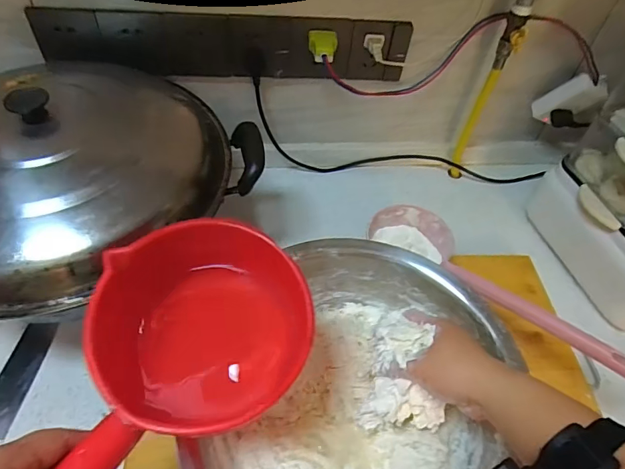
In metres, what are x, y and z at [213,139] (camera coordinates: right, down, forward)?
(-0.120, -0.115, 0.531)

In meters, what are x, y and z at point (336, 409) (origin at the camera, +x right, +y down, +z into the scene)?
(0.027, 0.199, 0.498)

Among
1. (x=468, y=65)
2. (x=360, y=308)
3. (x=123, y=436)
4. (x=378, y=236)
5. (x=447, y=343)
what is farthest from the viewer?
(x=468, y=65)

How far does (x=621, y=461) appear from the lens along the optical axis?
288 mm

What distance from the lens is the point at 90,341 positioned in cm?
30.6

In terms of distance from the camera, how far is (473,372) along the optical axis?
0.36 meters

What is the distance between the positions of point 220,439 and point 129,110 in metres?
0.36

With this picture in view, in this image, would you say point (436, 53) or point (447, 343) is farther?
point (436, 53)

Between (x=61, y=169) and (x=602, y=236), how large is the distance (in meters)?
0.68

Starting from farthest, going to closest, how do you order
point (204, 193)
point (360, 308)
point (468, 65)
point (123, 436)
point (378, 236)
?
1. point (468, 65)
2. point (378, 236)
3. point (360, 308)
4. point (204, 193)
5. point (123, 436)

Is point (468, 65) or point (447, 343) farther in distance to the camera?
point (468, 65)

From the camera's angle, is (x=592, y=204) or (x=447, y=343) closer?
(x=447, y=343)

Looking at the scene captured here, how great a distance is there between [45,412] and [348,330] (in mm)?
366

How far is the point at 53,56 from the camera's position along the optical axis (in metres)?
0.60

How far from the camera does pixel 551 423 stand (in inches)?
12.54

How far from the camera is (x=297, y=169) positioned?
2.602 feet

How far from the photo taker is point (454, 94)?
2.457ft

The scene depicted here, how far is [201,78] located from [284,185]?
21.8 centimetres

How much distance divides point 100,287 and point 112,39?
0.41 meters

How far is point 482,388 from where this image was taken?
1.171 ft

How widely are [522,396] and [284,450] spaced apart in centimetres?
25.4

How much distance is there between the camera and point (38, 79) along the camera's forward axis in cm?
50.0

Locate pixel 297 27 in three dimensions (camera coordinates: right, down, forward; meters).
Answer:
(-0.021, -0.291, 0.619)
